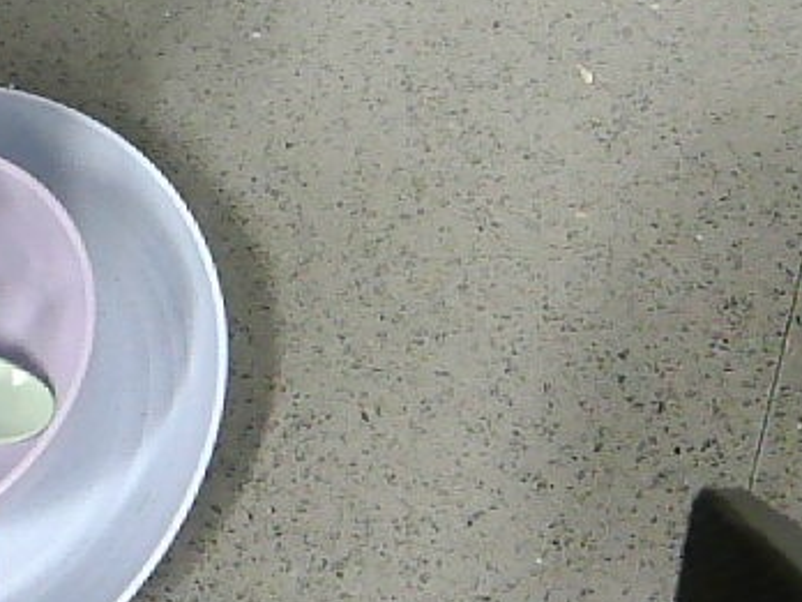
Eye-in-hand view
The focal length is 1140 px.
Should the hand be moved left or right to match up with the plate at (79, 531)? left
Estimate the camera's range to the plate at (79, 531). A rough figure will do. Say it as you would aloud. three hundred sixty-seven millimetres
